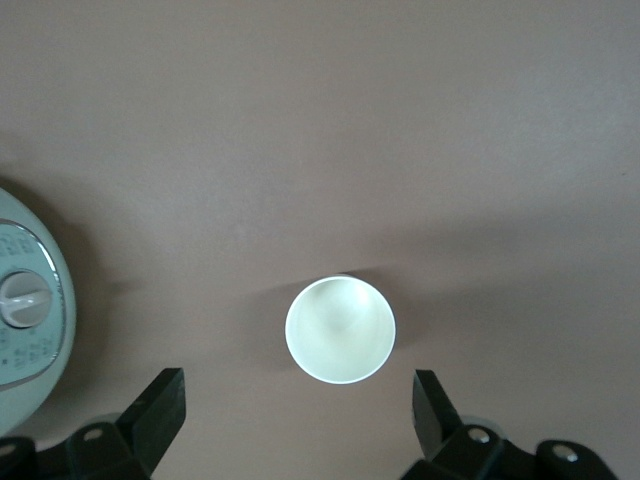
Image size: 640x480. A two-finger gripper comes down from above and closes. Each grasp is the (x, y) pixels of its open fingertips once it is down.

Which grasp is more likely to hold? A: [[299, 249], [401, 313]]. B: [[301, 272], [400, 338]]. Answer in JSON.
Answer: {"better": "B", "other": "slips"}

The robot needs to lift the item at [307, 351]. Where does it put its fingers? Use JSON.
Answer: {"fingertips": [[283, 344], [396, 340]]}

